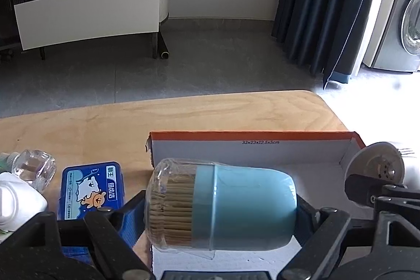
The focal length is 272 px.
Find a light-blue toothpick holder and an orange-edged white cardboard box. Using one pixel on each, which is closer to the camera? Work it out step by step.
Light-blue toothpick holder: at (244, 207), depth ≈ 11.1 cm
Orange-edged white cardboard box: at (255, 145), depth ≈ 27.3 cm
Depths: 11.1 < 27.3
Closer: light-blue toothpick holder
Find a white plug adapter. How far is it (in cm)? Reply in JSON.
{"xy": [14, 205], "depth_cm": 16.4}
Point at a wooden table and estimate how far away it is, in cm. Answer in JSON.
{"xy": [74, 129], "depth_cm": 30.8}
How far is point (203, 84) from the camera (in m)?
1.120
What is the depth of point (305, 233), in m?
0.101
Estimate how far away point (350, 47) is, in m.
1.090
